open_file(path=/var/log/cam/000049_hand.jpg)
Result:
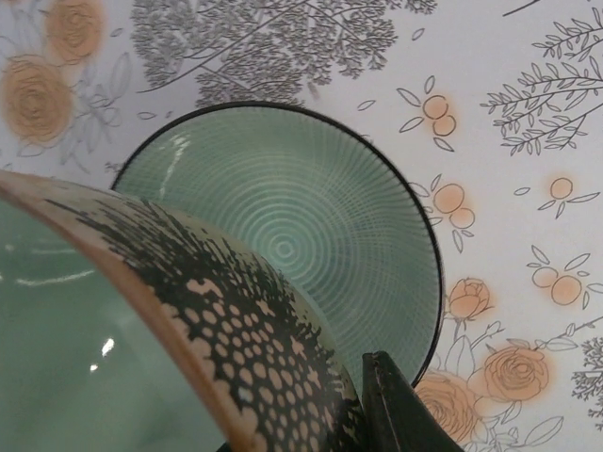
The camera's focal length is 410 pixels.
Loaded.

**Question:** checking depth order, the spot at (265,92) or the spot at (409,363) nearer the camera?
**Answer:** The closer one is the spot at (409,363).

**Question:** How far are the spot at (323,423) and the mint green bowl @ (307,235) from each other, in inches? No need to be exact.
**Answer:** I get 4 inches.

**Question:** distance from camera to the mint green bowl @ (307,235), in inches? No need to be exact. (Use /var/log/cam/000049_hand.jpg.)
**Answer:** Roughly 7 inches.

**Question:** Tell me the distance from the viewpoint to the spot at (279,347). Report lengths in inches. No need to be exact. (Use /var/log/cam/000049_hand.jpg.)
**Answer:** Approximately 3 inches.

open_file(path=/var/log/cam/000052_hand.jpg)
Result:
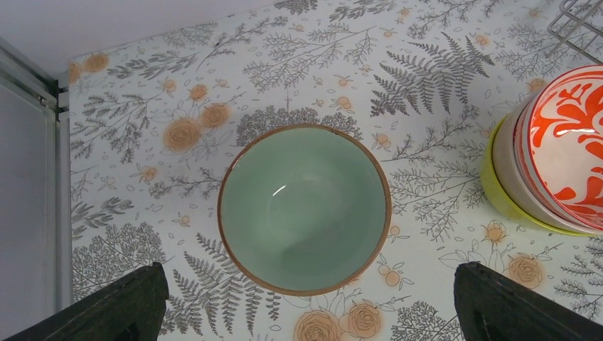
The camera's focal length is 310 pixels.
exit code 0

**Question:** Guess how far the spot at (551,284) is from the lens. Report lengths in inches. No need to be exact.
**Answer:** About 10 inches from the camera.

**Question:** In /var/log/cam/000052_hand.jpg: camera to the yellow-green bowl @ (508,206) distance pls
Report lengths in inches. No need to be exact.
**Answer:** That's 9 inches.

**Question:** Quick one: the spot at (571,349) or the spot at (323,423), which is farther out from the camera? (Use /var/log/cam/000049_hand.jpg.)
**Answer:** It's the spot at (571,349).

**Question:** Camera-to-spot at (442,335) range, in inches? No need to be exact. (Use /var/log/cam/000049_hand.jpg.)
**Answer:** It's about 7 inches away.

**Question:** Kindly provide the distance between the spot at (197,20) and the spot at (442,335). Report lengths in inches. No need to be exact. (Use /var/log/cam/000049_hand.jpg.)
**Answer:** Looks like 7 inches.

